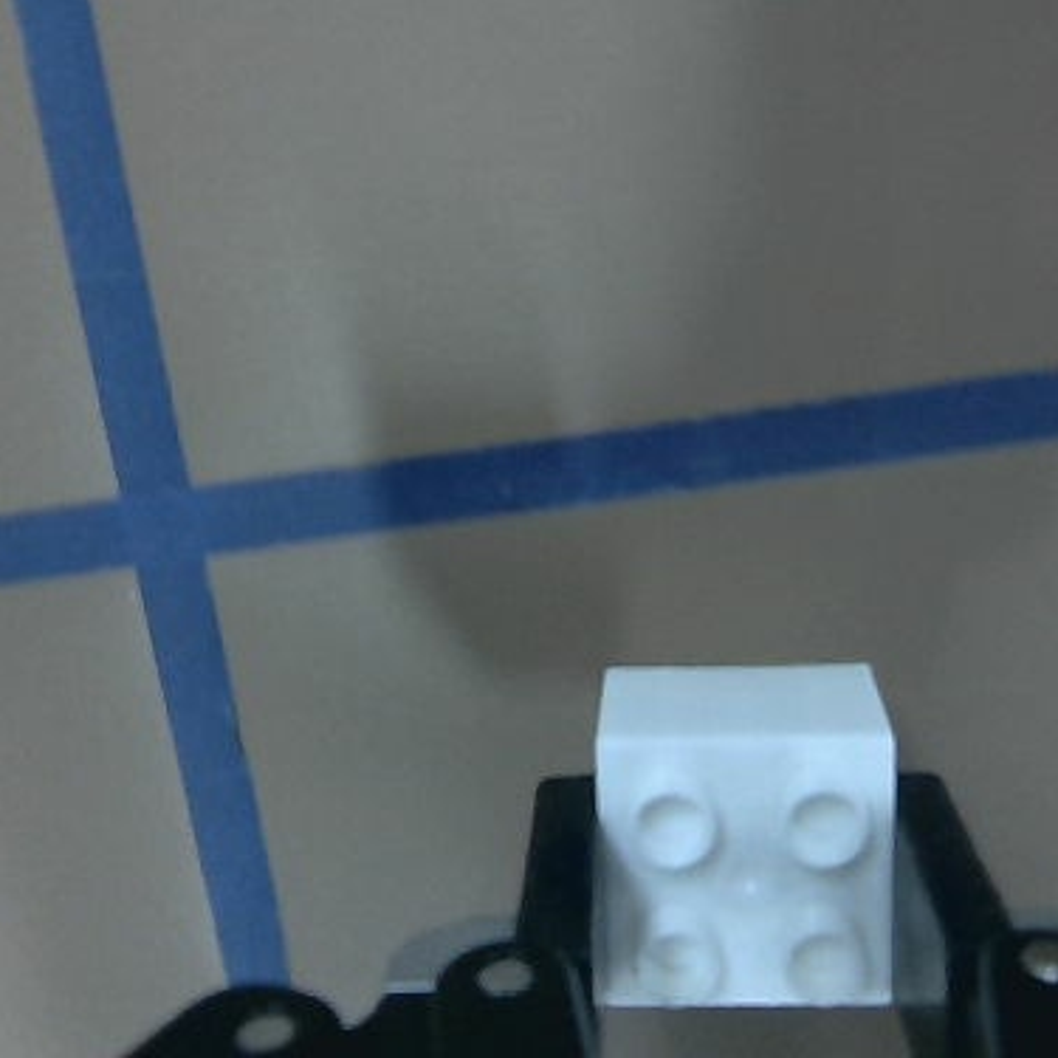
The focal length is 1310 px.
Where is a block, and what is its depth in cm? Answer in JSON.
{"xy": [746, 777], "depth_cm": 14.3}
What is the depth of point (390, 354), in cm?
17.5
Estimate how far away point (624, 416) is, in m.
0.175
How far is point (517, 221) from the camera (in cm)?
17.1
